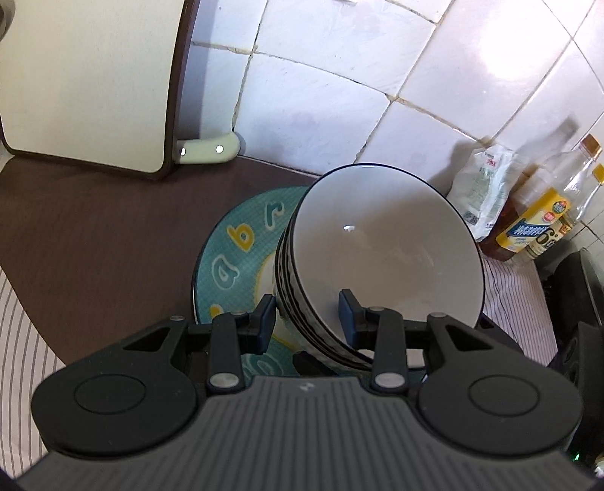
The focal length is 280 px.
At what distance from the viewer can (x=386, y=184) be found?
0.583 feet

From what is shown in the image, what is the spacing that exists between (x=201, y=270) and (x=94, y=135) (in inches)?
7.39

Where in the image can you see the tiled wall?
(339, 94)

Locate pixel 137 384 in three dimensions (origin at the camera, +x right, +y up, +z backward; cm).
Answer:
(-4.1, -3.6, -5.3)

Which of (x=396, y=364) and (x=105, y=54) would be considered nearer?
(x=396, y=364)

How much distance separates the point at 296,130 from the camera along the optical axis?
29.9 centimetres

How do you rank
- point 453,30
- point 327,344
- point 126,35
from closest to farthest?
1. point 327,344
2. point 126,35
3. point 453,30

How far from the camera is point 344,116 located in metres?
0.283

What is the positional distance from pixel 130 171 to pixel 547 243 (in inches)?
24.02

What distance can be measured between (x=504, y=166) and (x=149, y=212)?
1.390ft

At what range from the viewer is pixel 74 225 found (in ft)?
0.652

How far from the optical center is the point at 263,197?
234mm

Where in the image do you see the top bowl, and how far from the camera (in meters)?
(381, 245), 0.192 meters

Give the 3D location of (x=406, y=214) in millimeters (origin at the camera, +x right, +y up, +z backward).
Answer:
(69, 15, -184)

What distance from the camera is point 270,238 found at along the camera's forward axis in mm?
240

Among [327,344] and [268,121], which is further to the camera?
[268,121]

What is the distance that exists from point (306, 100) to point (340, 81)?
0.135 ft

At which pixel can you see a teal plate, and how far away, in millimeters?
(234, 245), 214 millimeters

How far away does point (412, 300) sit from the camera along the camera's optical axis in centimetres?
17.9

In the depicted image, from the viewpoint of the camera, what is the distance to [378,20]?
0.191 m
